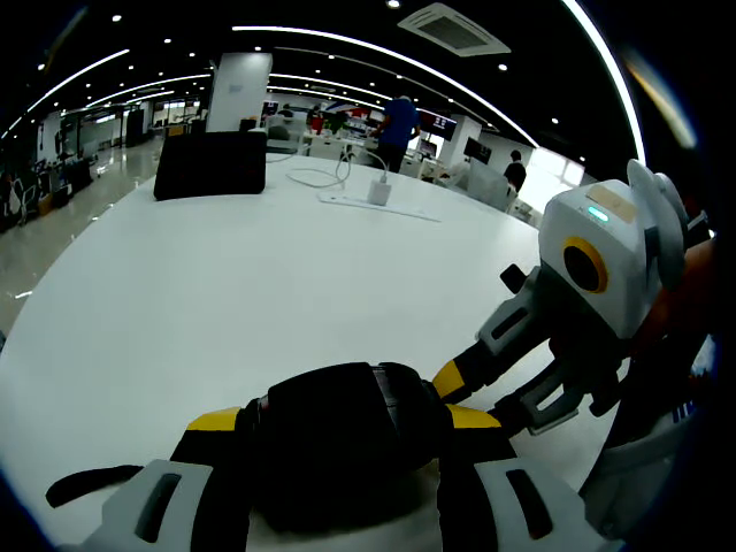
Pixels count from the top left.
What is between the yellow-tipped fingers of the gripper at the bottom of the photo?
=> A black case-like object
Determine whether the surface at <374, 190> or the tape measure near <346, 442> is closer to the camera.
=> the tape measure near <346, 442>
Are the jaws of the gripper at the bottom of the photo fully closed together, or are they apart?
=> Apart, partly open
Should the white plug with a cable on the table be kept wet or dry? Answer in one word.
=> Dry
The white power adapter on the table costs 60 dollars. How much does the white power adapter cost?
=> The white power adapter costs 60 dollars.
So which is further, the surface at <420, 236> or the surface at <412, 307>?
=> the surface at <420, 236>
